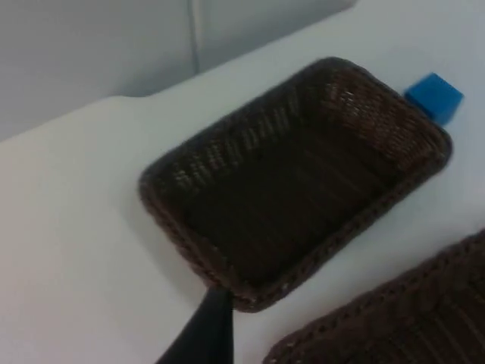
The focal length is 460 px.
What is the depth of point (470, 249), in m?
0.423
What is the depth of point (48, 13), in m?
0.491
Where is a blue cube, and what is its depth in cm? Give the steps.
Location: (433, 95)
Opposite edges: (417, 82), (454, 113)
Size in the image = sqrt((454 - 417)^2 + (113 - 82)^2) = 48 px
Real size: about 5.8 cm
Depth = focal length * real size / size in the image = 460 * 5.8 / 48 = 55.6 cm
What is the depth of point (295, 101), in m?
0.546
